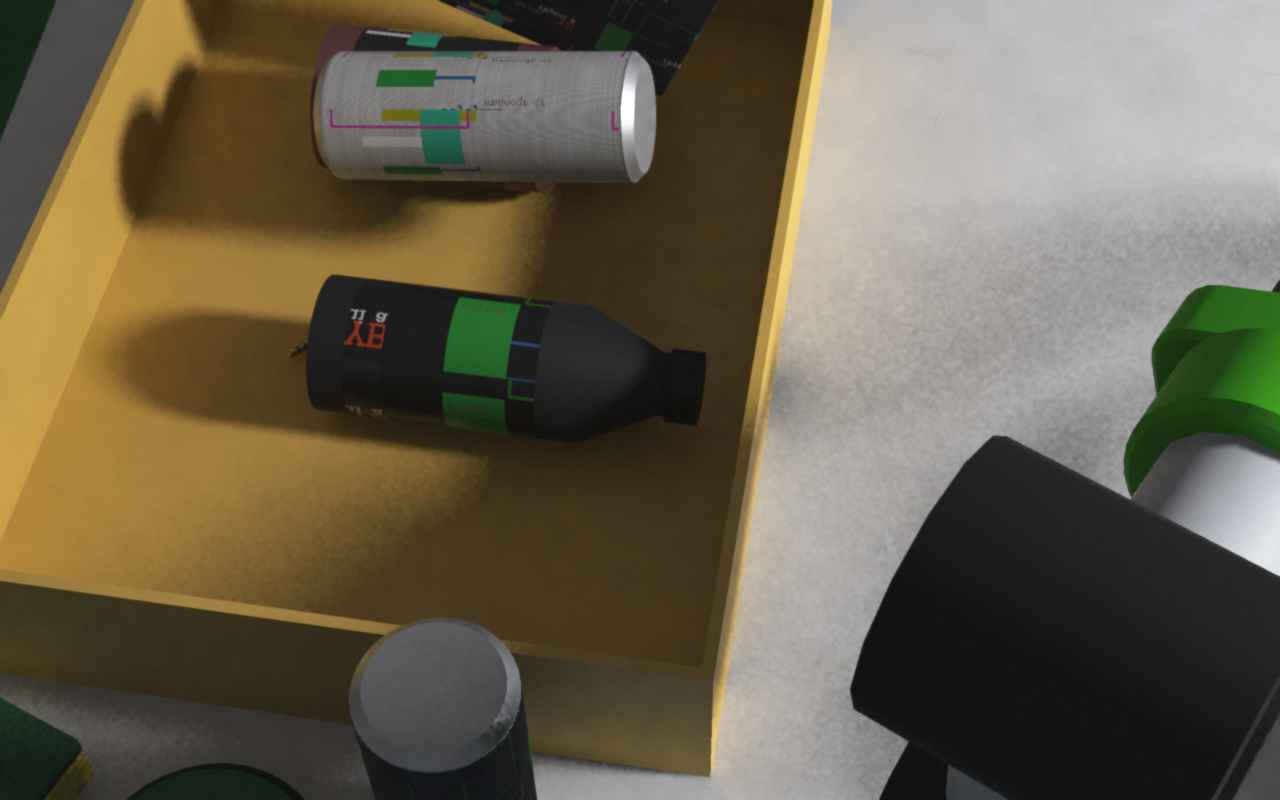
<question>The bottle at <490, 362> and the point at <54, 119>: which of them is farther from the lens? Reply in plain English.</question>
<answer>Ranking the bottle at <490, 362> and the point at <54, 119> by depth, the farther comes out as the point at <54, 119>.</answer>
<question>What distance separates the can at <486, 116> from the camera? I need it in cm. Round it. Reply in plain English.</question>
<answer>The z-distance from the camera to the can at <486, 116> is 80 cm.</answer>
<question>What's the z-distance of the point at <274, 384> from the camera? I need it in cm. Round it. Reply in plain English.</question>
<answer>The camera is separated from the point at <274, 384> by 84 cm.</answer>
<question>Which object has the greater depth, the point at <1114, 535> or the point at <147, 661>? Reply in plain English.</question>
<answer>Depth comparison of the point at <1114, 535> and the point at <147, 661>: the farther is the point at <147, 661>.</answer>
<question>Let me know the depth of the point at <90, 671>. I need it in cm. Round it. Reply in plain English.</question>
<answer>The distance between the lens and the point at <90, 671> is 75 cm.</answer>
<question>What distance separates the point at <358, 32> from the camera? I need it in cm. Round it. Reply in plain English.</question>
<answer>The camera is separated from the point at <358, 32> by 88 cm.</answer>
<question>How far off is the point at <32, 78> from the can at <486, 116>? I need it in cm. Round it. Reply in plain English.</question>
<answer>The straight-line distance between the can at <486, 116> and the point at <32, 78> is 28 cm.</answer>
